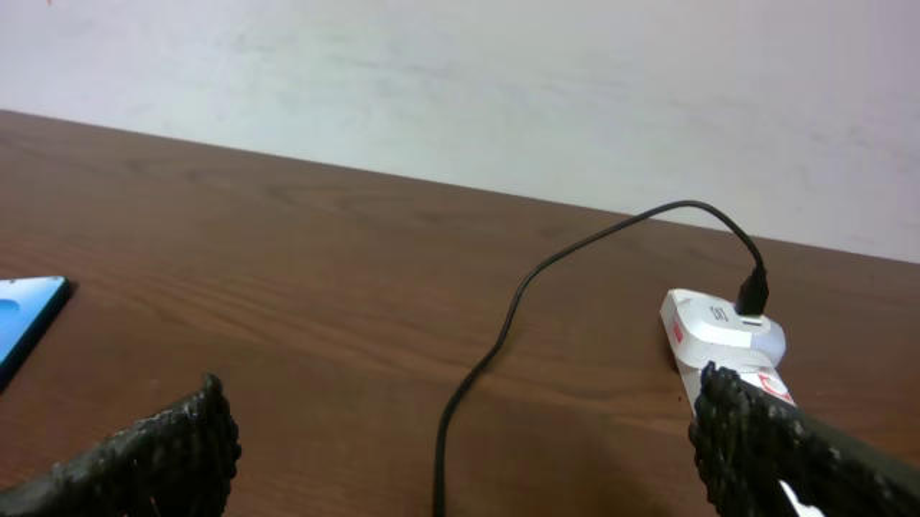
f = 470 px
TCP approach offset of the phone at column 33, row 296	22.7 centimetres
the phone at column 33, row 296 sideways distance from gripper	left: 31.7 centimetres
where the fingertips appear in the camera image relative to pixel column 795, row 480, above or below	above
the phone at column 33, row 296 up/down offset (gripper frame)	down: 10.0 centimetres
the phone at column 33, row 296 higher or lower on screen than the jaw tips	higher
